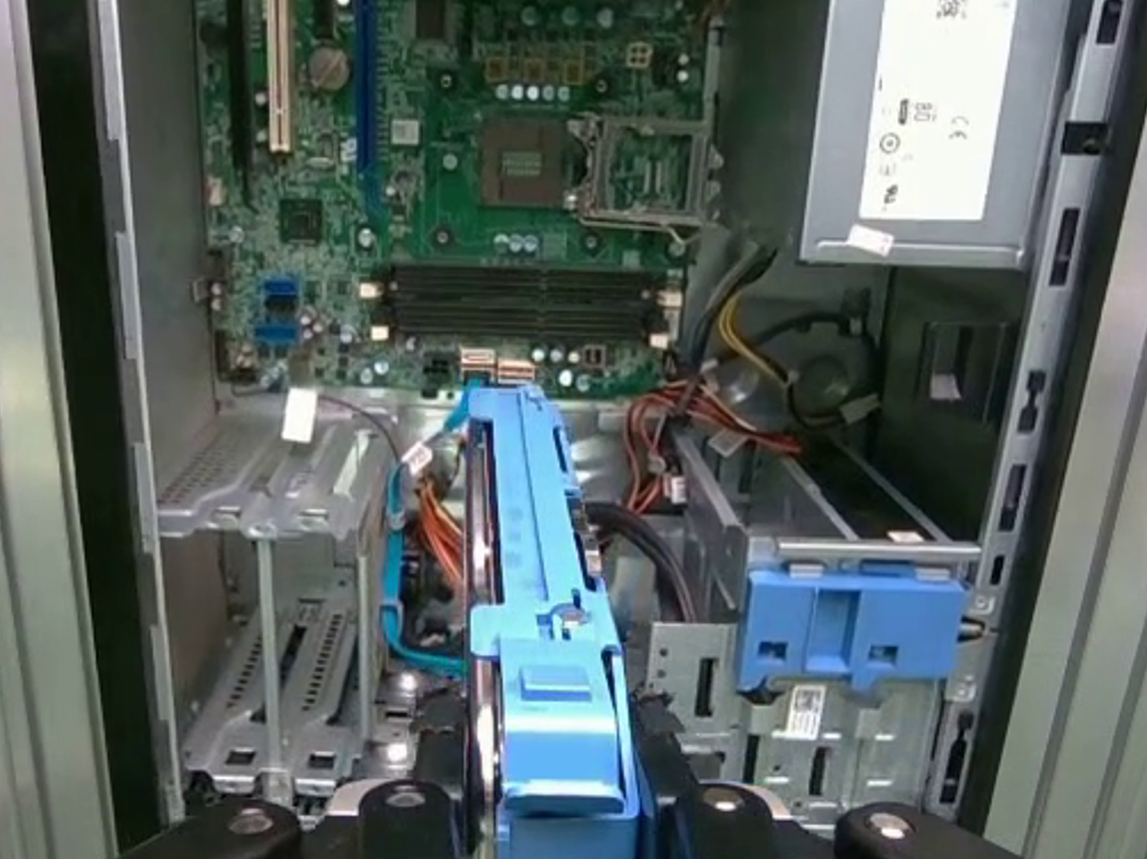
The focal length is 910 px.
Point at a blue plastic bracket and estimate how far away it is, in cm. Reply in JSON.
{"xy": [857, 617], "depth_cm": 34.1}
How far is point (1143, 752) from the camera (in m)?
0.554
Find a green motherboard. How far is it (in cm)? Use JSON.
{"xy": [480, 83], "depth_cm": 43.7}
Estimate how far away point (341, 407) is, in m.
0.485
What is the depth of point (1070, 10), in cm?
29.0
